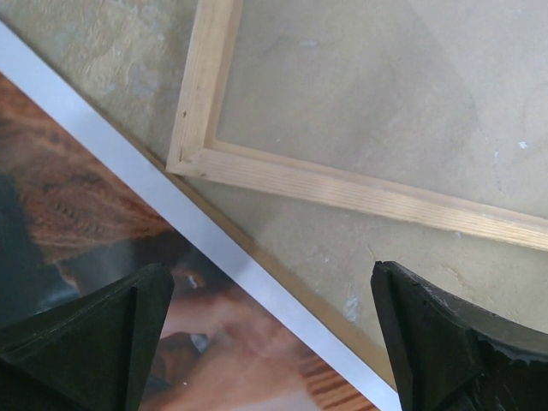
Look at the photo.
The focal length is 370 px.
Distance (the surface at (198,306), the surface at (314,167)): 10.2 cm
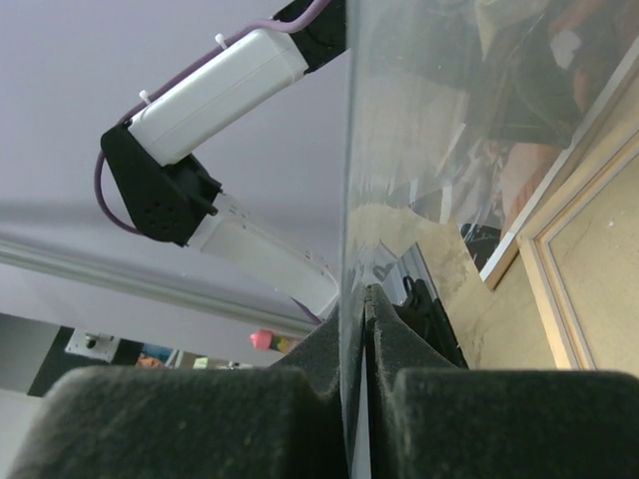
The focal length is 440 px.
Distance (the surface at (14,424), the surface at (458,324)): 316.4 cm
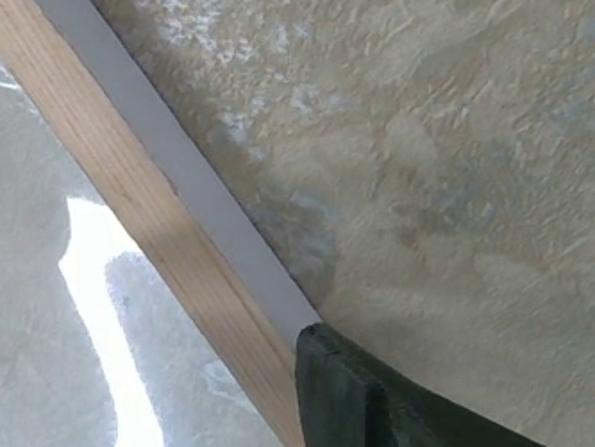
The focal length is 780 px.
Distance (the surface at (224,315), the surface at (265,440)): 4.1 cm
